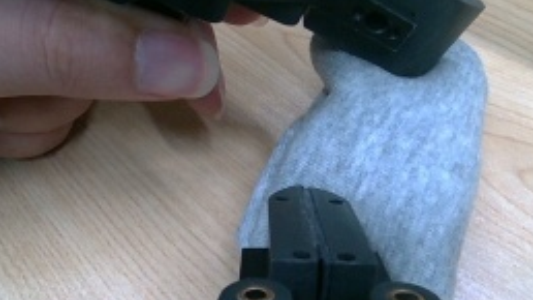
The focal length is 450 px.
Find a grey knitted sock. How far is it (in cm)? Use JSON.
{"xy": [383, 143], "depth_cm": 10.5}
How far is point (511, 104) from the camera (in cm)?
14.0
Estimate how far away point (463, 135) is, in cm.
10.6
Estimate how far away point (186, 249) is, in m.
0.123
